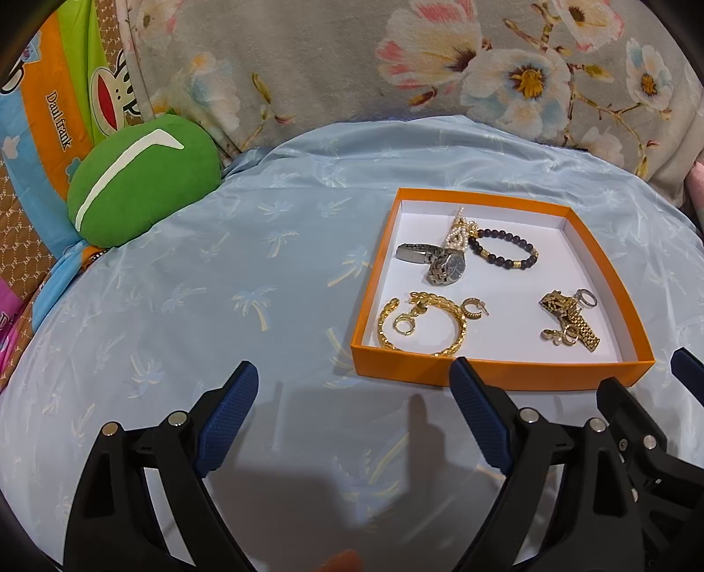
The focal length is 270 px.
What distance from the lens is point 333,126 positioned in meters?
0.410

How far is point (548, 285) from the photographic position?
0.187m

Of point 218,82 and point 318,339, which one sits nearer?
point 318,339

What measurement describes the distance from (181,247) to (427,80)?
0.459m

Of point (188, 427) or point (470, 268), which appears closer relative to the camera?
point (188, 427)

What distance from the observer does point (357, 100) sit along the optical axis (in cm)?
39.7

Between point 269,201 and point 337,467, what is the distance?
0.338 metres

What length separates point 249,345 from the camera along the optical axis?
0.179 metres

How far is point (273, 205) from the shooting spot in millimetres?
347

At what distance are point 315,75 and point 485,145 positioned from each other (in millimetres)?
308

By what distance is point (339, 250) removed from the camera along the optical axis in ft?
0.839

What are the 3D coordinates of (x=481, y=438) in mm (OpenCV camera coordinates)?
(44, 51, 73)

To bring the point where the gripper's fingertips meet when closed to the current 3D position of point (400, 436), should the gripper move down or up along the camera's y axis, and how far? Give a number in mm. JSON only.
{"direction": "down", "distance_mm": 43}

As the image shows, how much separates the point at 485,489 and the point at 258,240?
0.986 feet

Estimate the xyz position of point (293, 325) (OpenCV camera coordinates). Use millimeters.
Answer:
(-42, 28, 190)

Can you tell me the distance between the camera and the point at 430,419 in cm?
12.8

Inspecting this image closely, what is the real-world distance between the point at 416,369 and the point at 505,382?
0.170ft

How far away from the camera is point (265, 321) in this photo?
0.642 feet

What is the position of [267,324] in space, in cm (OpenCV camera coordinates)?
(-6.3, 2.8, 19.4)

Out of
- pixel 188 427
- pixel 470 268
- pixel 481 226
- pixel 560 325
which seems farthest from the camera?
pixel 481 226

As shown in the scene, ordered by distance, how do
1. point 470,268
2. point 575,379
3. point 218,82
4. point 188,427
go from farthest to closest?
point 218,82, point 470,268, point 575,379, point 188,427

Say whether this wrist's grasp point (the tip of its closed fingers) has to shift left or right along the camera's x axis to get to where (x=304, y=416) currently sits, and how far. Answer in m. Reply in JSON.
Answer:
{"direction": "left", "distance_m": 0.026}

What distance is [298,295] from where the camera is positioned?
21.4cm

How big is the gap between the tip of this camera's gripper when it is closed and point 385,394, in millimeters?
35

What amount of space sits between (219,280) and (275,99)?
37.6 cm

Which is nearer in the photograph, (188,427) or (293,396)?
(188,427)

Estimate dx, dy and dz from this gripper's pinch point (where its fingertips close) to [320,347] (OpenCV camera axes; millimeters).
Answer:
(-20, 5, 43)
